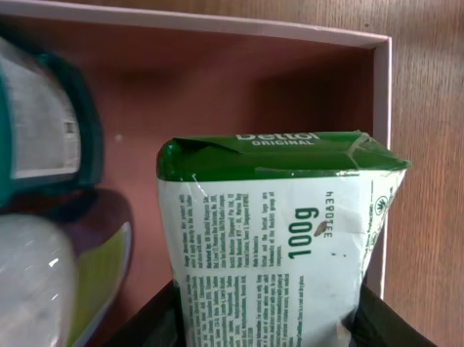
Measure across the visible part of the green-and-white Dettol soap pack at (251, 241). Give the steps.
True size ≈ 4.4 cm
Endpoints: (166, 244), (377, 238)
Apparent size = √((377 − 166)² + (244 − 238)²) = 211 px
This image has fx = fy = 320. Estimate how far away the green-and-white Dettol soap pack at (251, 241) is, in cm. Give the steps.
Distance from the camera = focal length × true size / apparent size = 320 × 4.4 / 211 = 6.7 cm
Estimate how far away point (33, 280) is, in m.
0.107
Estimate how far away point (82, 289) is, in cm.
12.5
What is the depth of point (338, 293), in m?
0.070
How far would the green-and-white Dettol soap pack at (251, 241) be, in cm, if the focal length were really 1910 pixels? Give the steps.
Distance from the camera = focal length × true size / apparent size = 1910 × 4.4 / 211 = 39.8 cm
